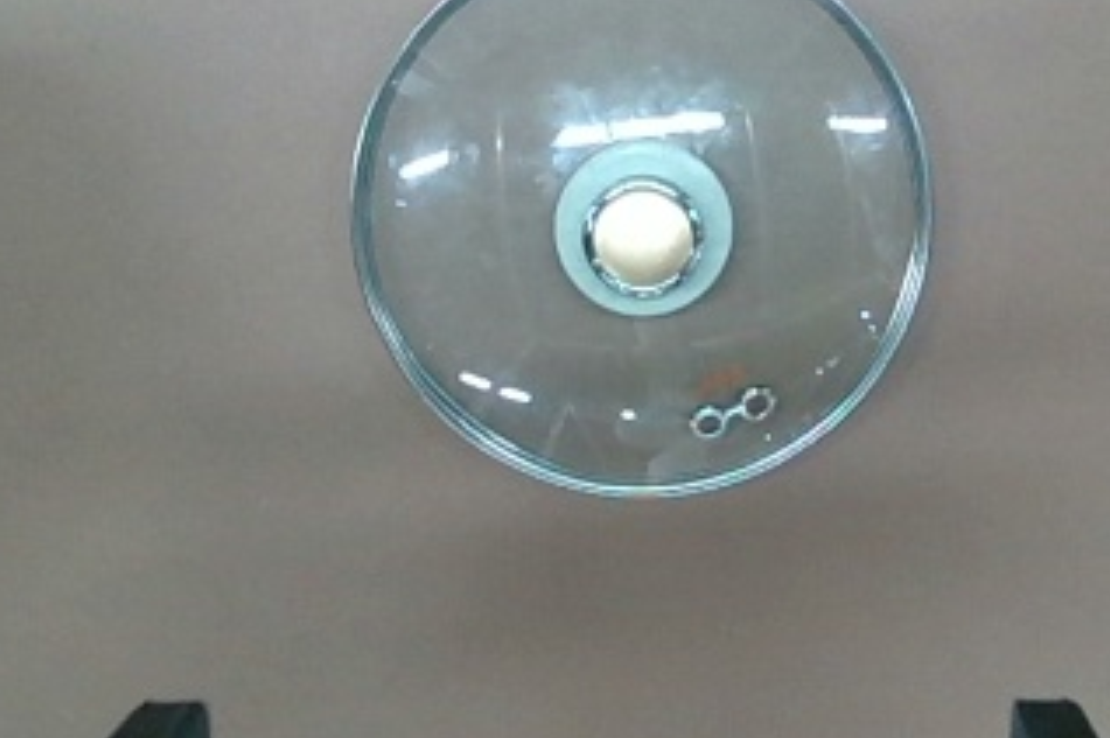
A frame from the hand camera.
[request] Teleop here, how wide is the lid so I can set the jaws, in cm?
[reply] 23.7 cm.
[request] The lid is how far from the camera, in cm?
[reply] 50.3 cm.
